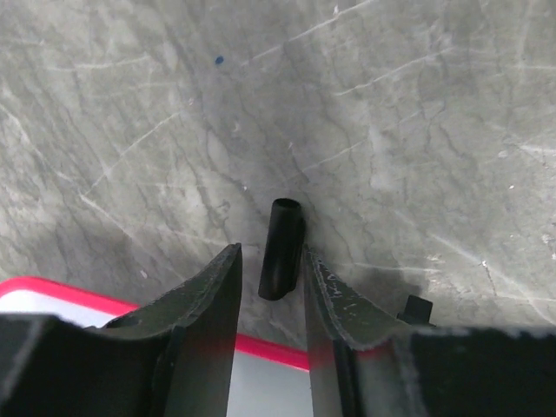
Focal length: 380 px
(1) What's the camera's distance to the surface at (131,217)? Report lengths in cm.
Solution: I'd say 17.3 centimeters.
(2) What's the length of the vector from the surface at (214,37) to the surface at (496,87)? Report lengths in cm.
Solution: Around 9.5 centimeters, point to point.
(3) Camera distance of the surface at (16,32)? Report lengths in cm.
Solution: It's 15.7 centimeters away.
(4) Tell me the distance between the camera and the surface at (496,87). Report lengths in cm.
Solution: The camera is 11.3 centimeters from the surface at (496,87).
(5) What's the 3D distance the surface at (16,32) to the surface at (474,129)? Report lengths in cm.
Solution: It's about 18.1 centimeters.
(6) Is the surface at (408,16) at less than 7 centimeters from the camera?
Solution: nope
